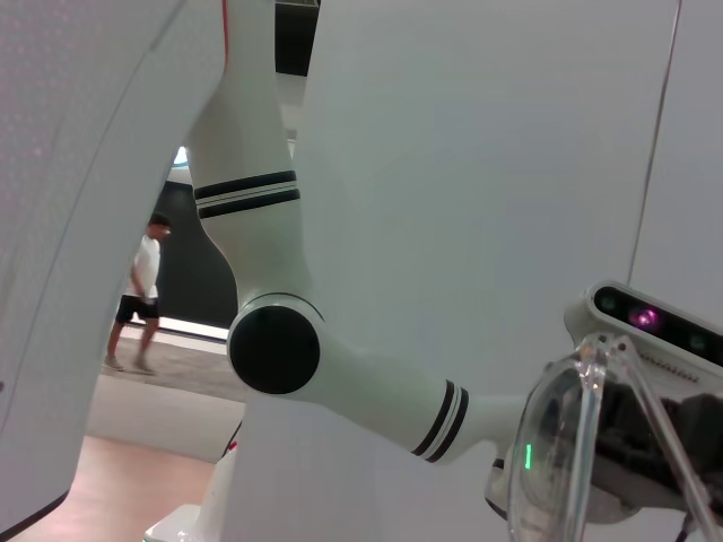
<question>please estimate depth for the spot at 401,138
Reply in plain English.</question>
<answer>Close to 76.5 cm.</answer>
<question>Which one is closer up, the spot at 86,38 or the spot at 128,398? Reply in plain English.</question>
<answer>Looks like the spot at 86,38.</answer>
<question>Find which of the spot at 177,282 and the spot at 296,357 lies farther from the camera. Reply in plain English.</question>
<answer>The spot at 177,282 is the more distant one.</answer>
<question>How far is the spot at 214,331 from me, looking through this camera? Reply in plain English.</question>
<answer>Looks like 498.9 cm.</answer>
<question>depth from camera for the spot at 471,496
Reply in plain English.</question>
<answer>Its depth is about 75.1 cm.</answer>
